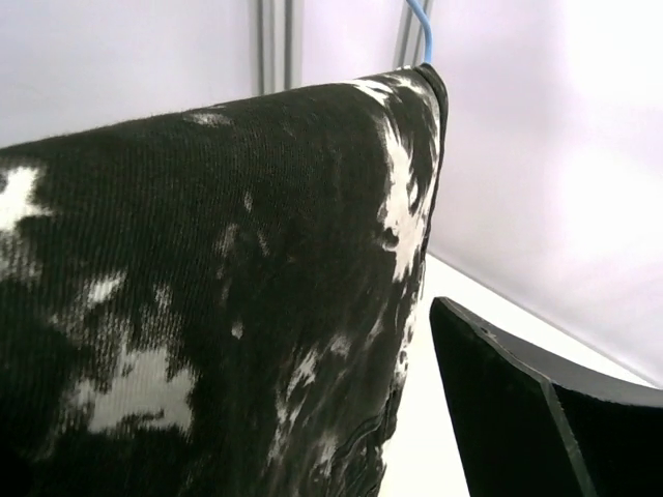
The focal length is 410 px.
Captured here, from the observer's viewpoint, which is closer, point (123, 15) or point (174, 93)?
point (123, 15)

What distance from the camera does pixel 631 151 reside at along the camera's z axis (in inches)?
19.01

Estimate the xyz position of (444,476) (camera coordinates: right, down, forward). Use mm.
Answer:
(115, 227, 406)

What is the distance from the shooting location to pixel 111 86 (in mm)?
358

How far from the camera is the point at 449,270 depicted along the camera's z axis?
690mm

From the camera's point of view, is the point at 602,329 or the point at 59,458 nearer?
the point at 59,458

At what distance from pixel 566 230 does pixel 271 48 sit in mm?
459

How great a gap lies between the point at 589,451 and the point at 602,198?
1.855 ft

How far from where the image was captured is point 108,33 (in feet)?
1.103

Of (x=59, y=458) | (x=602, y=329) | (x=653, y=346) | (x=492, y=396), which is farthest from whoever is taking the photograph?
(x=602, y=329)

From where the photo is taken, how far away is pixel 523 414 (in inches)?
3.24

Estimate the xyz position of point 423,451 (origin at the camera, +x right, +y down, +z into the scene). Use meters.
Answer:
(0.097, 0.211, 0.424)

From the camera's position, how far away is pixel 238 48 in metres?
0.416

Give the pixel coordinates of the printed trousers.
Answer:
(207,290)

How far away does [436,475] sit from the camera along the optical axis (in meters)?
0.406

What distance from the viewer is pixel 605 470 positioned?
61 millimetres

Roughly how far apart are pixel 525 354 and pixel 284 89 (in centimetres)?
39.8

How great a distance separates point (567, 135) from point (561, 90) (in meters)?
0.056
